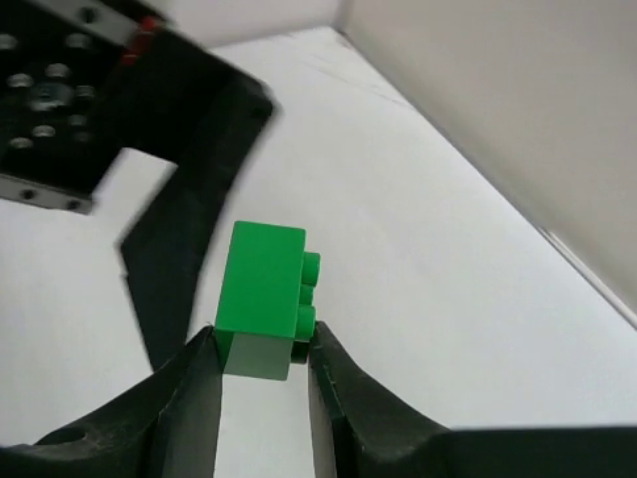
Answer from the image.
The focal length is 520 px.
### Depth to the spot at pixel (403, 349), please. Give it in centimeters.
55

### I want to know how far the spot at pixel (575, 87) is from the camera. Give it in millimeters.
632

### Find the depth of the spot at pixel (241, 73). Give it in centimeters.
22

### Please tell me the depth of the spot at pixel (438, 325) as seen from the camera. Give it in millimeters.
577

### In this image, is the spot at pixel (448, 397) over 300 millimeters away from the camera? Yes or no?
Yes.

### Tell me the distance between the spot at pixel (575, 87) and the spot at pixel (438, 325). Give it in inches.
13

